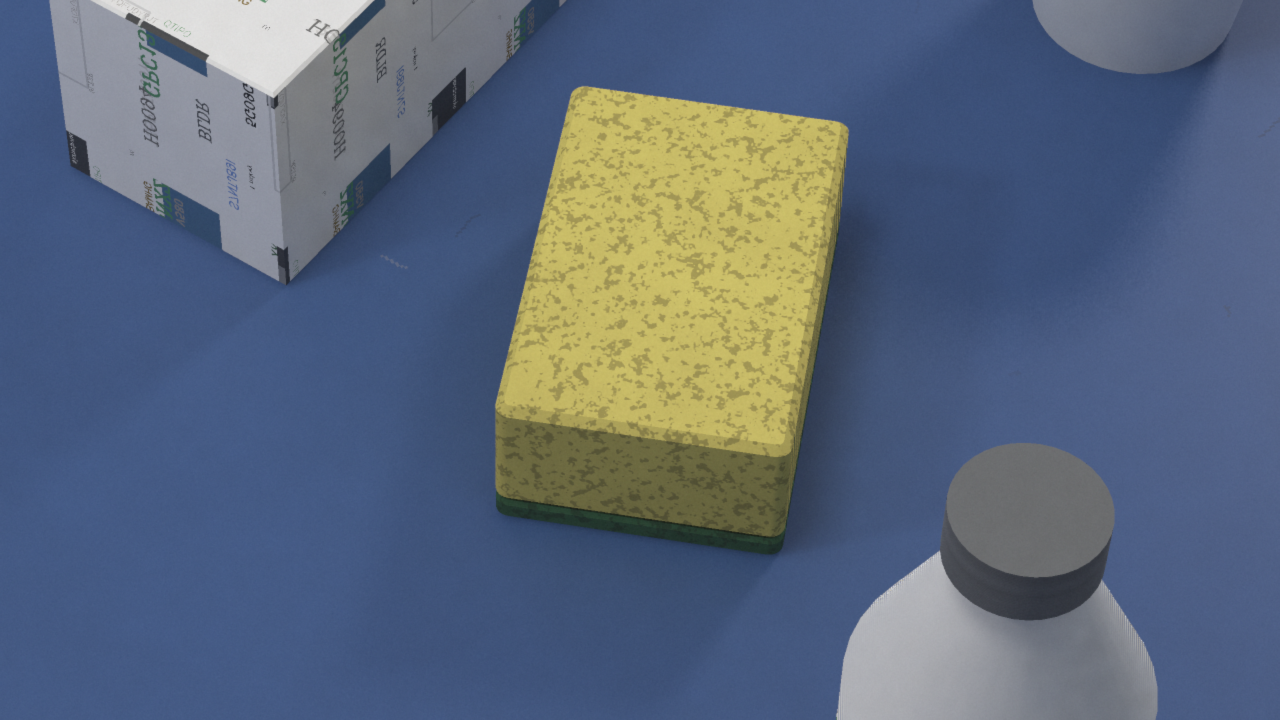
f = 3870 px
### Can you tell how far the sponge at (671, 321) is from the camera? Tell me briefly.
Looks like 89.6 cm.

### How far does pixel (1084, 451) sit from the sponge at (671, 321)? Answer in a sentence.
I get 10.8 cm.

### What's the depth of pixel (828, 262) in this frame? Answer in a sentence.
Pixel (828, 262) sits about 92.9 cm away.

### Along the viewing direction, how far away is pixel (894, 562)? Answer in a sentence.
I'd say 90.4 cm.

